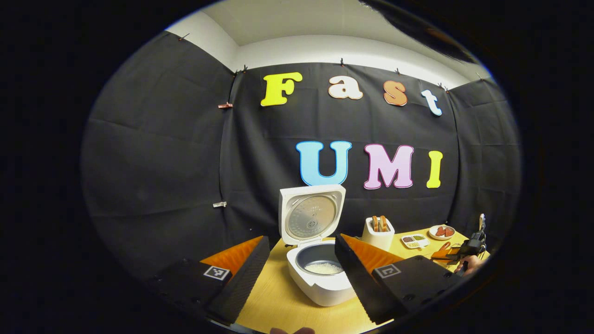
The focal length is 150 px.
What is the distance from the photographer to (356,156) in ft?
2.755

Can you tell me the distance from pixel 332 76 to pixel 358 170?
0.779 m

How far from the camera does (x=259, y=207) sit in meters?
0.910

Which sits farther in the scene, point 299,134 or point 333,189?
point 299,134

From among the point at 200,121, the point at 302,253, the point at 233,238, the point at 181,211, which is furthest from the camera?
the point at 233,238

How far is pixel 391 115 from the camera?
795 millimetres

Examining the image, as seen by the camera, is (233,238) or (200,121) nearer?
(200,121)

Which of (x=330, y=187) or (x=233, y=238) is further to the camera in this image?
(x=233, y=238)

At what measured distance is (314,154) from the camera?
34.27 inches

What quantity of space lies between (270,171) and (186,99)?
0.724 m

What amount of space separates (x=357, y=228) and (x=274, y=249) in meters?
0.537

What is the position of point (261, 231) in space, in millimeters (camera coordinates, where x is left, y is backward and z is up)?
(241, -907, -485)

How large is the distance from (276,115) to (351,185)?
27.03 inches

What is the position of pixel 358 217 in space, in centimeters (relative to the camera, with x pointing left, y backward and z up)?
(-38.9, -83.3, -35.1)

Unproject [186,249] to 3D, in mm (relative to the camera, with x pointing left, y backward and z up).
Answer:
(605, -530, -507)

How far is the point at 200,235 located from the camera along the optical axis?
658mm

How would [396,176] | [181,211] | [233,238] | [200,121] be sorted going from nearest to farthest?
1. [181,211]
2. [200,121]
3. [396,176]
4. [233,238]

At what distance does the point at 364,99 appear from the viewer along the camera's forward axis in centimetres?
83.0

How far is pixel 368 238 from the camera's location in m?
0.546

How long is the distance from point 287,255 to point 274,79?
118.5 centimetres

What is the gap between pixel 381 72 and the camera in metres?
0.782

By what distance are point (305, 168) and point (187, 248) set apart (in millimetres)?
894

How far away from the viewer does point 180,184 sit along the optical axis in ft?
1.953
